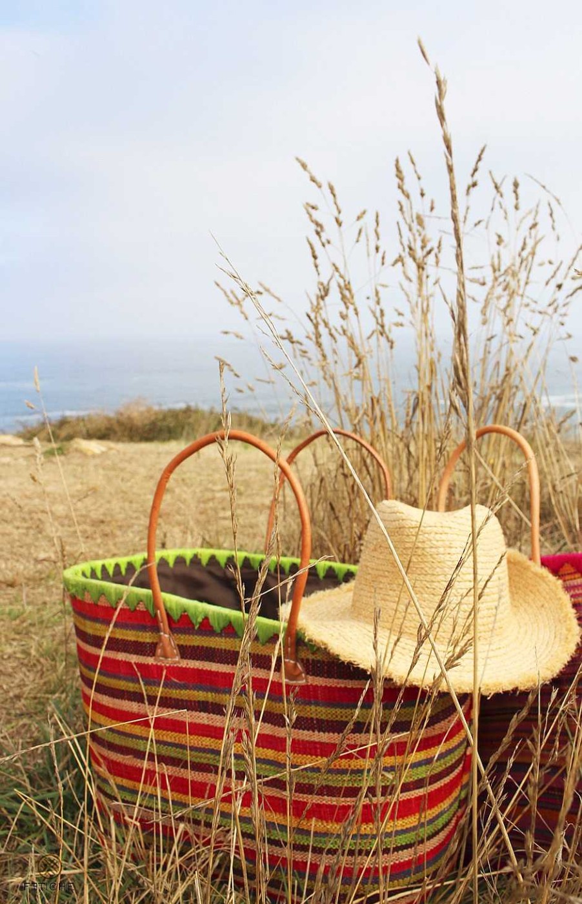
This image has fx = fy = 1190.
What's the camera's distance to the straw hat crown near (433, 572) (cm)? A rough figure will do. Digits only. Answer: 141
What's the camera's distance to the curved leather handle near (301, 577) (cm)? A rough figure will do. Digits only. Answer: 129
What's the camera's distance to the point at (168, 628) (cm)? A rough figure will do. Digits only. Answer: 142
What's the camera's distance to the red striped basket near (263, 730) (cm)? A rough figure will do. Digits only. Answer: 137
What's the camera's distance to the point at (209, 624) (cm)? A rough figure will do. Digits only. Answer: 140
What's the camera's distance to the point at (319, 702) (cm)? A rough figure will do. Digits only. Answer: 134
